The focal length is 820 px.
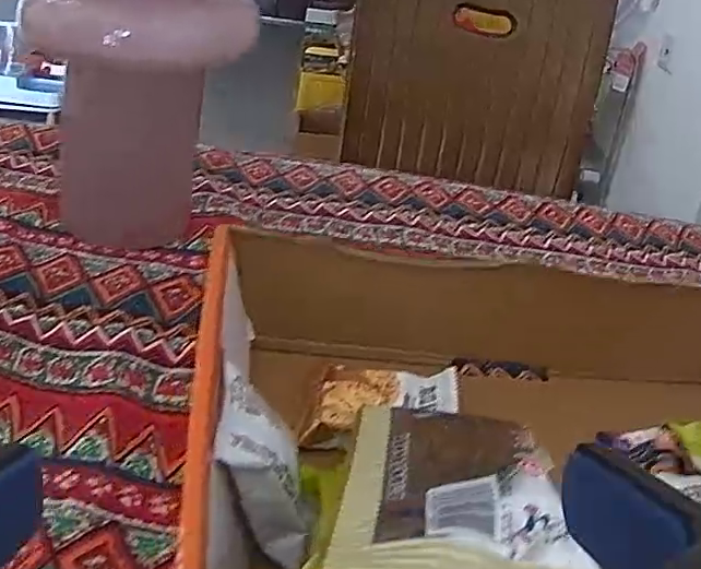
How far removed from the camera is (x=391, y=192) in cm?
64.9

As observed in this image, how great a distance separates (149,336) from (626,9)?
6.772 ft

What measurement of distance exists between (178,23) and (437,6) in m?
0.79

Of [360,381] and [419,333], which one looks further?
[419,333]

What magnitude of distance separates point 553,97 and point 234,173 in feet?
2.33

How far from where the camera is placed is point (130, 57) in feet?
1.41

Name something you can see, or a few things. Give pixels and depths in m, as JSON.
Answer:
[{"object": "pink vase", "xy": [135, 102], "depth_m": 0.459}, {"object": "brown-labelled packet", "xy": [452, 506], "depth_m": 0.237}]

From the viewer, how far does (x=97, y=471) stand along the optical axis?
32.3cm

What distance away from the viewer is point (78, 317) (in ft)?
1.38

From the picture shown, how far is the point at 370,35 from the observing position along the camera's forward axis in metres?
1.15

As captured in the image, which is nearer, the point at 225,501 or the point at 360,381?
the point at 225,501

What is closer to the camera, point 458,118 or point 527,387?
point 527,387

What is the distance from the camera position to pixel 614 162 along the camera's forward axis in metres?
2.11

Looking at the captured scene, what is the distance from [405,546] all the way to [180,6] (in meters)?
0.34

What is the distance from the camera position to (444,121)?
120.6 centimetres

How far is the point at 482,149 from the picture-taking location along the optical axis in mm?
1227

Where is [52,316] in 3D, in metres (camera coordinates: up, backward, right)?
(-0.018, -0.419, -0.159)

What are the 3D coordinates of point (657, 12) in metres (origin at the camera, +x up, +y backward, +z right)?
(0.688, -1.912, 0.798)
